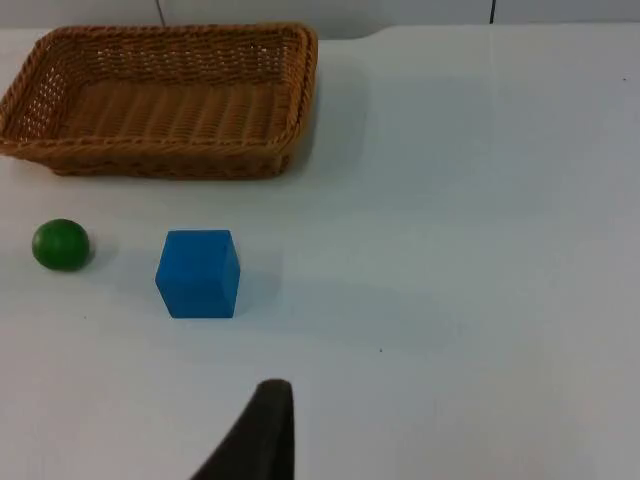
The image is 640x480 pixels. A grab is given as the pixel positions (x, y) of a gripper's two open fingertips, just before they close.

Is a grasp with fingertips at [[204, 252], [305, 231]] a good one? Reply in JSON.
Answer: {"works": false, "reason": "finger_hits_object"}

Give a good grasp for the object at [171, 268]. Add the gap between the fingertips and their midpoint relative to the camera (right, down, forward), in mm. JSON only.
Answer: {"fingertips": [[155, 312], [246, 249]], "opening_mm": 86, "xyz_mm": [-91, 17, 476]}

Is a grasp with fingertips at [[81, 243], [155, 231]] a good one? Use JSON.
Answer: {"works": false, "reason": "finger_hits_object"}

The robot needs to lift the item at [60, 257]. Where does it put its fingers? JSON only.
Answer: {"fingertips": [[29, 275], [103, 236]]}

